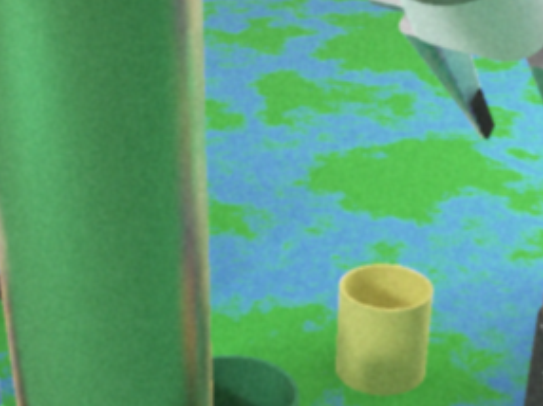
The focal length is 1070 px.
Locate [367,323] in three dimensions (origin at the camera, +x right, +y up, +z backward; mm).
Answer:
(76, -96, -846)

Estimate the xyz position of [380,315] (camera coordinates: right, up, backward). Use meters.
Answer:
(0.086, -0.089, -0.839)

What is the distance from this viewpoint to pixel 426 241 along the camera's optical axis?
44.10 inches

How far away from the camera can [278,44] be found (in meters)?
1.733

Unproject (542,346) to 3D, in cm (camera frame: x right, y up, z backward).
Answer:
(18.5, -9.8, -72.4)

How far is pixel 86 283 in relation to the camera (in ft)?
1.068

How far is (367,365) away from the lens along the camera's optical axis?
2.829ft

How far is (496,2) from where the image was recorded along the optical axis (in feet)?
1.441

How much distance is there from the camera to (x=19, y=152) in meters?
0.312

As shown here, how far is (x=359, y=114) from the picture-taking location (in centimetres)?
145.5

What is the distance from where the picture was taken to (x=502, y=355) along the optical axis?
925mm

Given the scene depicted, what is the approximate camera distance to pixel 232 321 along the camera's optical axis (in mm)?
974
